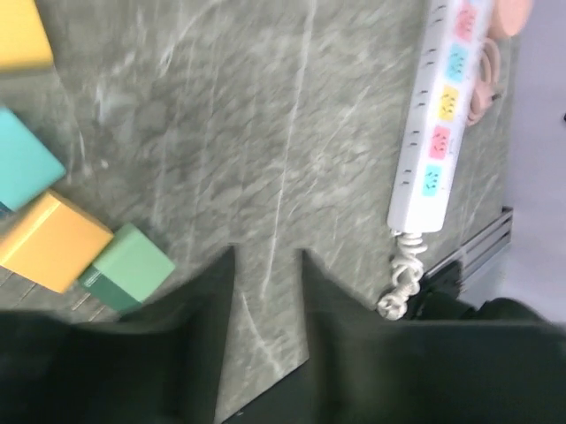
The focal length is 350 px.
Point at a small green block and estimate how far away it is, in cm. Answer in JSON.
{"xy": [133, 265], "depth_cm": 21.1}
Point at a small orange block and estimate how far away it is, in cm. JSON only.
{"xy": [53, 243], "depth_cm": 18.2}
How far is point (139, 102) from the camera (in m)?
0.22
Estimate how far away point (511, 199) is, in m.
0.62
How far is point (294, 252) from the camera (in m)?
0.33
